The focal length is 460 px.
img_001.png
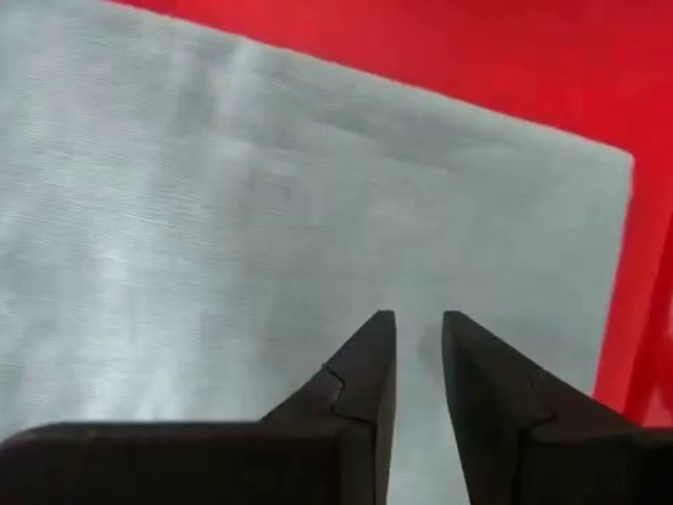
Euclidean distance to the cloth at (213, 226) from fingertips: 6.0 centimeters
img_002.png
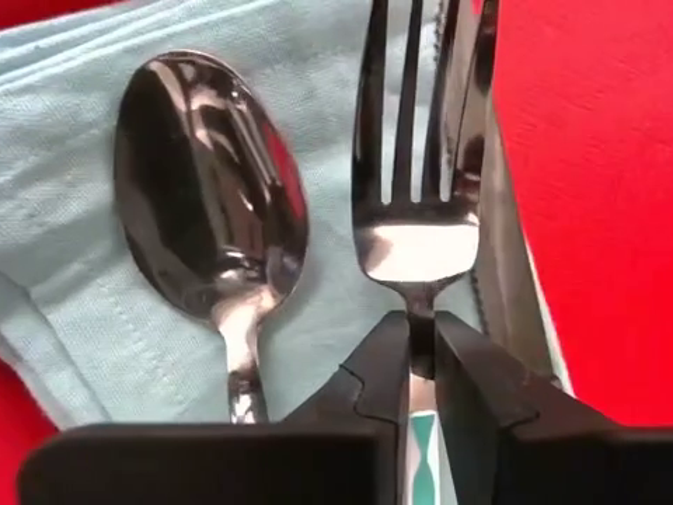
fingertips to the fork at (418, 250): 2.2 centimeters
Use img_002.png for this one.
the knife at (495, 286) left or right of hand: right
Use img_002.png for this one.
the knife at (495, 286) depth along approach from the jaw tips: 1.8 centimeters
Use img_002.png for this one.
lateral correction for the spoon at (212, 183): left 4.8 centimeters
